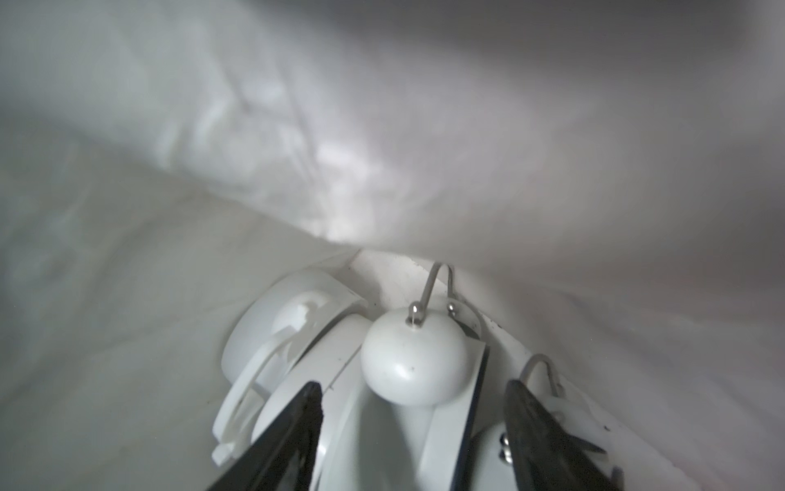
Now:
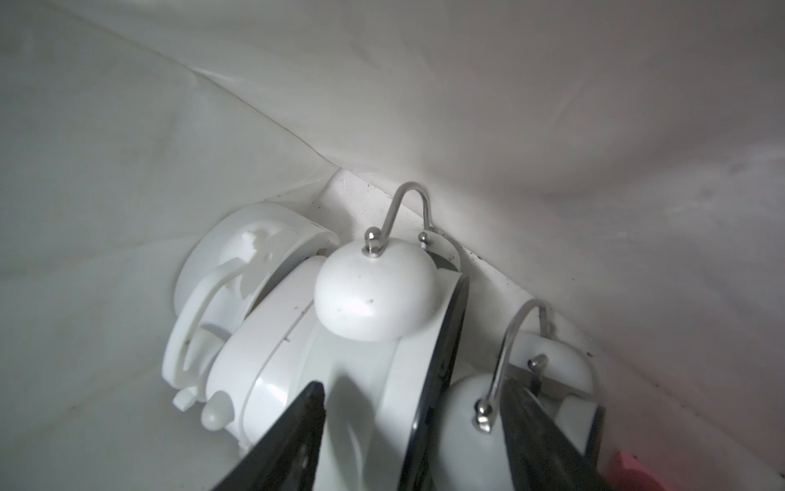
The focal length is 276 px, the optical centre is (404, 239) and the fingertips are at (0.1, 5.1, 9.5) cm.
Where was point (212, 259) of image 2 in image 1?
[264, 323]
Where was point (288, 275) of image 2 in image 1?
[324, 337]
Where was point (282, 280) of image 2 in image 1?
[319, 340]
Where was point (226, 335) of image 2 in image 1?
[266, 394]
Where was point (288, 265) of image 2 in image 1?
[326, 328]
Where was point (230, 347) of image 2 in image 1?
[270, 406]
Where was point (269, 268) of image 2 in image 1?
[312, 334]
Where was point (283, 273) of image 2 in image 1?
[321, 335]
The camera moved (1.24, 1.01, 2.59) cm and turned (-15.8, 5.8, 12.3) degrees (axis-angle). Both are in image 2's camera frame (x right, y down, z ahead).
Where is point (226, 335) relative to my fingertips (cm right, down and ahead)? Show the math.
Same point in image 1: (266, 394)
Lens distortion: small
Corrected for the turn = (266, 394) rotated by (15.8, -5.8, -12.3) degrees = (275, 336)
Parallax in x = 275 - 226 = 49 px
Pixels from centre = 275 - 404 = -129 px
Depth = (focal length × move right - pixels from centre × move ahead) / parallax = (276 × 1.24 - (-129) × 2.59) / 49 = (342.24 - (-334.11)) / 49 = 676.35 / 49 = 13.8 cm
Right of the camera ≈ -9.0 cm
Down from the camera ≈ 4.5 cm
Offset = (right, down, depth) - fingertips = (-9.0, 4.5, 13.8) - (0.1, 5.1, 9.5) = (-9.1, -0.6, 4.3) cm
Is that point where the fingertips would close? no
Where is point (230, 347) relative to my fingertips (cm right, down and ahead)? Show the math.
Same point in image 1: (270, 406)
Lens distortion: small
Corrected for the turn = (270, 406) rotated by (15.8, -5.8, -12.3) degrees = (282, 345)
Parallax in x = 282 - 230 = 52 px
Pixels from centre = 282 - 404 = -122 px
Depth = (focal length × move right - pixels from centre × move ahead) / parallax = (276 × 1.24 - (-122) × 2.59) / 52 = (342.24 - (-315.98)) / 52 = 658.22 / 52 = 12.7 cm
Right of the camera ≈ -8.1 cm
Down from the camera ≈ 4.7 cm
Offset = (right, down, depth) - fingertips = (-8.1, 4.7, 12.7) - (0.1, 5.1, 9.5) = (-8.2, -0.4, 3.2) cm
Is that point where the fingertips would close? no
